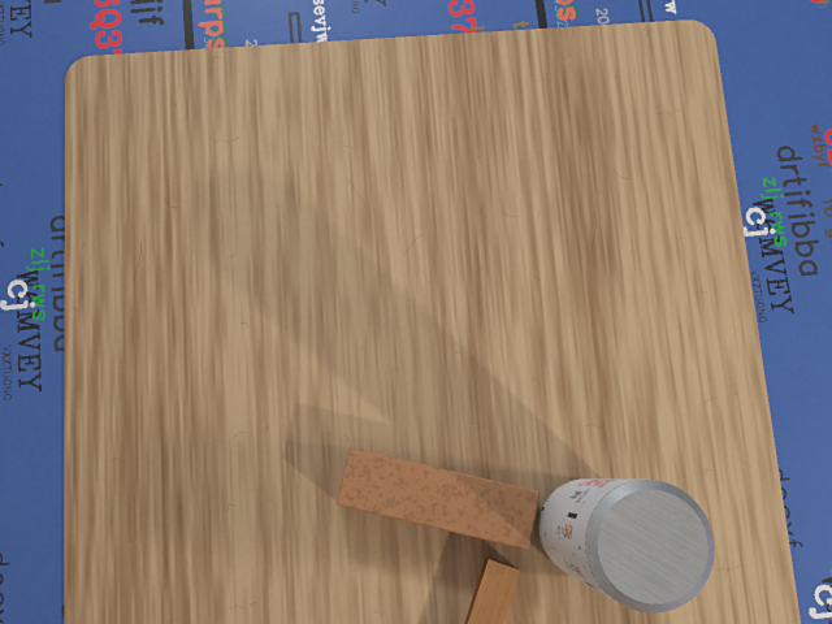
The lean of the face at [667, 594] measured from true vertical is 88°.
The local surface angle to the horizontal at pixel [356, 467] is 0°.
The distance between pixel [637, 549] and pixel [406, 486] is 0.147m.
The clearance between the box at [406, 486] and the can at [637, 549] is 0.005m.
